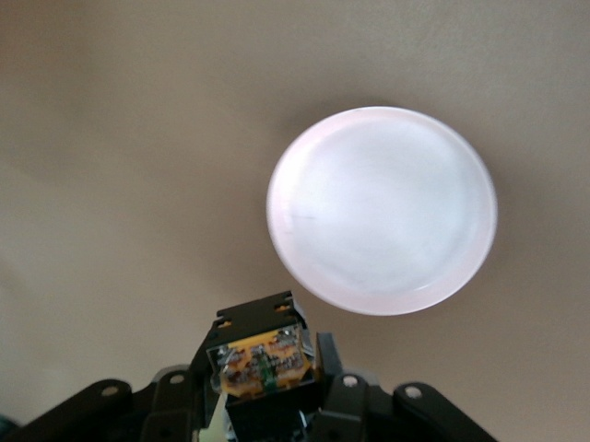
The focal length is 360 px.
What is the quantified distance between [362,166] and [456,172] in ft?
0.238

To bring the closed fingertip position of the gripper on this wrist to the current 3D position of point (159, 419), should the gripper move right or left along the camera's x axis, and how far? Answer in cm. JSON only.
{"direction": "left", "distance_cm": 2.5}

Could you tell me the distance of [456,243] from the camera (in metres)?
0.293

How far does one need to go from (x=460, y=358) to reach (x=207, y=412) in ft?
0.953

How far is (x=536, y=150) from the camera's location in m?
0.259

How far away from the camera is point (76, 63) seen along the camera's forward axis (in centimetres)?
34.8

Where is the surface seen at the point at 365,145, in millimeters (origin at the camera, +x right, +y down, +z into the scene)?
(55, -62, 287)

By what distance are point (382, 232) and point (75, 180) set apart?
34.5 centimetres

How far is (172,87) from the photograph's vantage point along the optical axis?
1.073 ft

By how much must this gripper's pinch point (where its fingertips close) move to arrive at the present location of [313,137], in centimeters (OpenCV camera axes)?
(2.4, -12.9, 12.7)

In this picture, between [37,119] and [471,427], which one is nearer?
[471,427]

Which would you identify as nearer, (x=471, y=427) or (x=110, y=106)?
(x=471, y=427)

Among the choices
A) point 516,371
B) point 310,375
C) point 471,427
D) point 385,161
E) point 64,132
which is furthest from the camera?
point 64,132

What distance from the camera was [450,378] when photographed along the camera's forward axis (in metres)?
0.349

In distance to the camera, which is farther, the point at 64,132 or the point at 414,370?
the point at 64,132

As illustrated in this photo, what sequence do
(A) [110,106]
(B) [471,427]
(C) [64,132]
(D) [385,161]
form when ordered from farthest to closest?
(C) [64,132] > (A) [110,106] > (D) [385,161] > (B) [471,427]

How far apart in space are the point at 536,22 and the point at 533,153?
87 millimetres

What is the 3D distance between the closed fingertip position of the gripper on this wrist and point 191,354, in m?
0.330

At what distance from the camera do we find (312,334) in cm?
38.0

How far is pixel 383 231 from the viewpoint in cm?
31.2

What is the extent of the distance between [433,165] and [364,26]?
117mm

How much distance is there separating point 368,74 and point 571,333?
27.5cm

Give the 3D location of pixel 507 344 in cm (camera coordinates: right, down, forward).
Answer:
(19.0, 11.1, 31.9)

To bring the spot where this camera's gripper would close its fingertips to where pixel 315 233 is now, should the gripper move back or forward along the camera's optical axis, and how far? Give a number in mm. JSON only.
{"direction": "forward", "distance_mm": 168}

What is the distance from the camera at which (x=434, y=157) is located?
0.902 ft

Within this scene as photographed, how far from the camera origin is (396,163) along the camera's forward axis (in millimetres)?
286

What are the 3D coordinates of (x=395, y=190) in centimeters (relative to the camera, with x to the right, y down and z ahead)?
(8.1, -2.7, 29.5)
